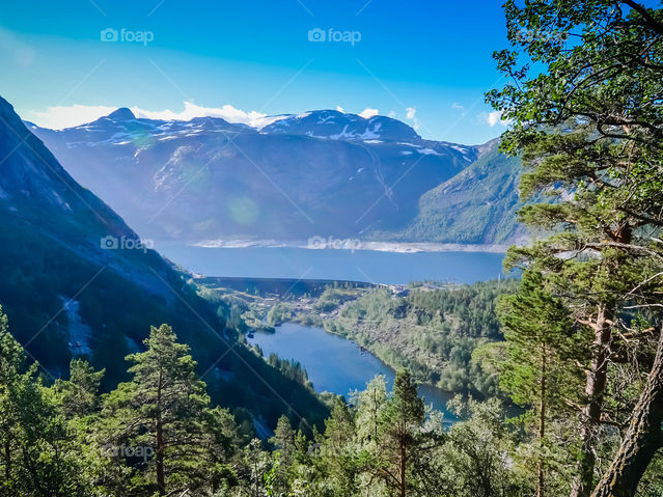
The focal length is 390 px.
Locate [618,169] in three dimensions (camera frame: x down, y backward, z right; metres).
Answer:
(-1.72, -9.16, 6.38)

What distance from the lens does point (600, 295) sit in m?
9.75

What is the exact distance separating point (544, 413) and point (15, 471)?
18.9 meters

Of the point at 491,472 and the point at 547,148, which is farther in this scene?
the point at 491,472

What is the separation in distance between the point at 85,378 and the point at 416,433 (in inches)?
1260

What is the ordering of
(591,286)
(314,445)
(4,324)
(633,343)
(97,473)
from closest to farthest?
(633,343) < (591,286) < (97,473) < (4,324) < (314,445)

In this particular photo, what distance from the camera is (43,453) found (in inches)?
557

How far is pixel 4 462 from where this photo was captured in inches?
592

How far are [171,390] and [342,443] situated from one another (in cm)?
1726

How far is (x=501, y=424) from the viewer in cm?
2026

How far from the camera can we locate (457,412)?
25.2m

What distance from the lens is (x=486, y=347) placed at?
15734 mm

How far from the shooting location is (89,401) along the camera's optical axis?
30.6 m

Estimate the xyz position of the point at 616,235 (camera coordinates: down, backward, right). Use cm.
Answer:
(-30, -1061, 739)

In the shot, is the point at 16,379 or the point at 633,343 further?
the point at 16,379

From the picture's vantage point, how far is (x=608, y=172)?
8.40m

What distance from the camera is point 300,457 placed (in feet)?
86.1

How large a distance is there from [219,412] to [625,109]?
44.2m

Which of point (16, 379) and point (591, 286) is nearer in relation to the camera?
point (591, 286)

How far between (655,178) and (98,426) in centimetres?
2192

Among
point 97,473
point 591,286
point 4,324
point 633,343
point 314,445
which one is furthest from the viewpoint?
point 314,445

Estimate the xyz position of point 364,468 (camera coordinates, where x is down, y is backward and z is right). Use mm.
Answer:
(10123, -17565, 1443)

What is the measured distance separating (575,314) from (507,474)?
9.31 m
